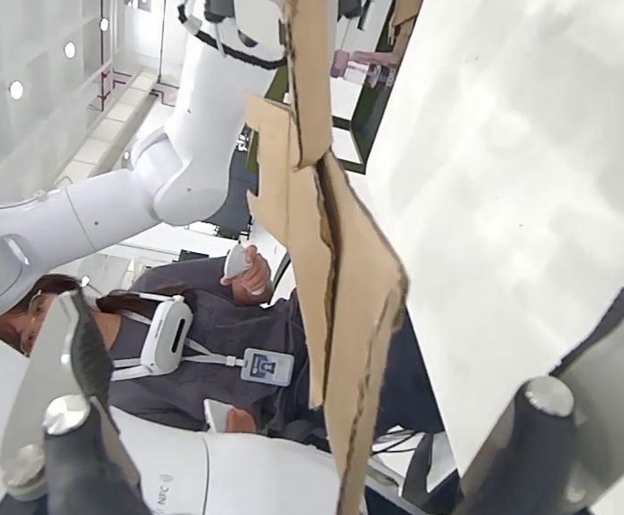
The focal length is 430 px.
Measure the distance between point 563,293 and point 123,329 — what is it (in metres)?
0.944

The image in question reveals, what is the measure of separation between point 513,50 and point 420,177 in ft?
0.596

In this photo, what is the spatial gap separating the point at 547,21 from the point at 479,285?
0.216 metres

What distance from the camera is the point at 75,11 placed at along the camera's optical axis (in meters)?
5.880

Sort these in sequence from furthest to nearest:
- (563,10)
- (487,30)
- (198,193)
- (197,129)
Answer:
(198,193), (197,129), (487,30), (563,10)

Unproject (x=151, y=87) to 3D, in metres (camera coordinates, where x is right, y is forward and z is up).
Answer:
(-2.458, 6.507, 2.563)

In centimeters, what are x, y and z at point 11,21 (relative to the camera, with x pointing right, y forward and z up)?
(-351.5, 489.6, 275.0)

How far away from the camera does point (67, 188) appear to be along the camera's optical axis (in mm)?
555

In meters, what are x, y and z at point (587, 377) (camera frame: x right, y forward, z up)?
(0.049, 0.074, -0.022)

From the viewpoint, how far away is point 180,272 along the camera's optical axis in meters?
1.032

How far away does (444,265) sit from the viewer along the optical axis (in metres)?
0.432

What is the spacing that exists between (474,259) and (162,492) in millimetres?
354

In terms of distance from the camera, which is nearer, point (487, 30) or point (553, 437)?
point (553, 437)

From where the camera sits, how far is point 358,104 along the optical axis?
139.1 centimetres

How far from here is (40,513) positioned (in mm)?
72

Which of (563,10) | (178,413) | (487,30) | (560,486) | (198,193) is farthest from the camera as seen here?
(178,413)

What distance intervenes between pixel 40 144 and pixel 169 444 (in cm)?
639.0

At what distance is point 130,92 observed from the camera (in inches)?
253.31

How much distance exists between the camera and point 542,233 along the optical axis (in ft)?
0.983

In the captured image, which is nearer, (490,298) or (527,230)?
(527,230)

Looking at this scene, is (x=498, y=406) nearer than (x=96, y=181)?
Yes

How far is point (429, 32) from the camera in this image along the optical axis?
1.799 feet

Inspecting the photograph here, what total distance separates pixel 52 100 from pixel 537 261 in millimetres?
7029
